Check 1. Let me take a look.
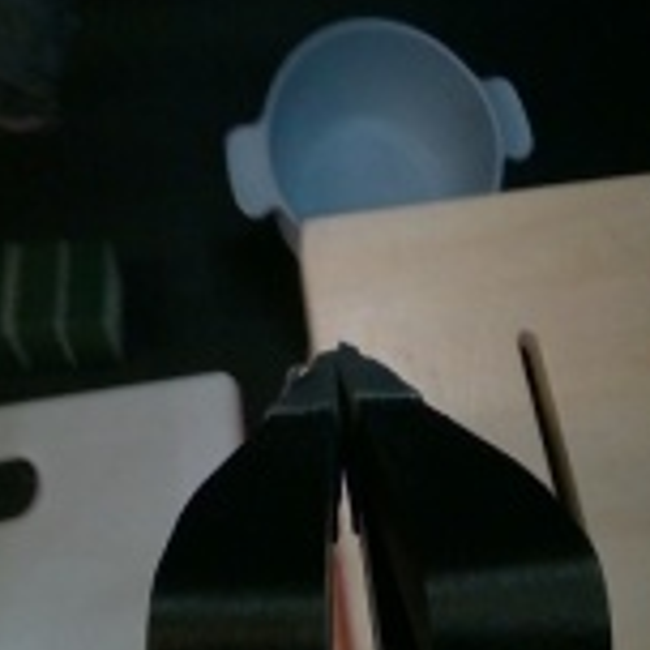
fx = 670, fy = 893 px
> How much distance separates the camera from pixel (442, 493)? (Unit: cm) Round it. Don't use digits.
nine centimetres
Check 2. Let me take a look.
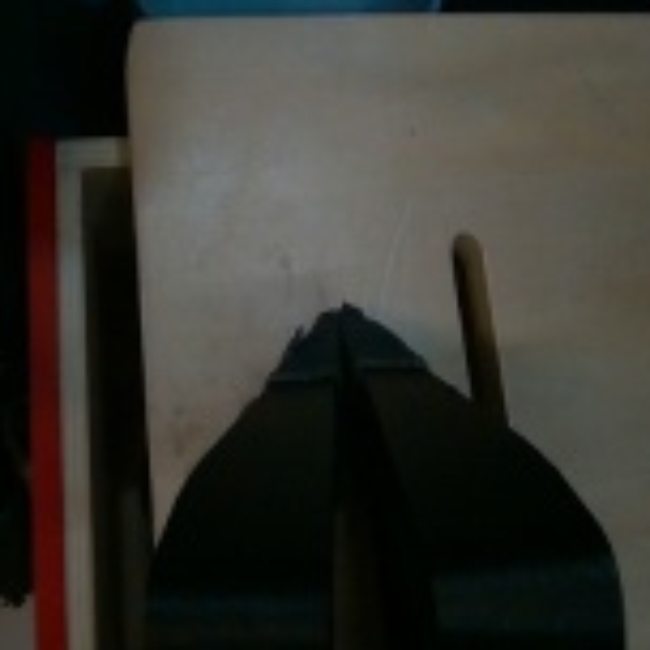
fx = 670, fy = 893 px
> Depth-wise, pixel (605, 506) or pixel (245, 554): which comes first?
pixel (245, 554)
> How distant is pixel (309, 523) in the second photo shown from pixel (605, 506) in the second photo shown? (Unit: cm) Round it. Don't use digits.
ten centimetres
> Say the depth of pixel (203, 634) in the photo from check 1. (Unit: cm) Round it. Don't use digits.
seven centimetres
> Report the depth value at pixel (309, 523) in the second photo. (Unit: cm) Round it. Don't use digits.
eight centimetres
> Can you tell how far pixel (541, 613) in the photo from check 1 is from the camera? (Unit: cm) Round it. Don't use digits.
seven centimetres
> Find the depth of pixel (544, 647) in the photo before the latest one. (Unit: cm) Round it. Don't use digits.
seven centimetres
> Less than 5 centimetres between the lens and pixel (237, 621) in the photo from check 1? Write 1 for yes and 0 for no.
0
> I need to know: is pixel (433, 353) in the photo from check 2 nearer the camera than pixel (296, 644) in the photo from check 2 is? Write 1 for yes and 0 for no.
0
